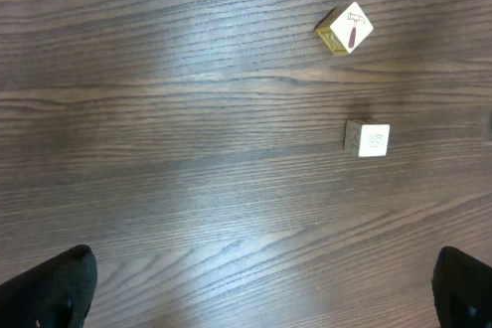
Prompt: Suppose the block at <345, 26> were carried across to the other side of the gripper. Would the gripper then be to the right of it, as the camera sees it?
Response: yes

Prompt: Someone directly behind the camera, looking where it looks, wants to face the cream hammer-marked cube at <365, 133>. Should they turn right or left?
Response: right

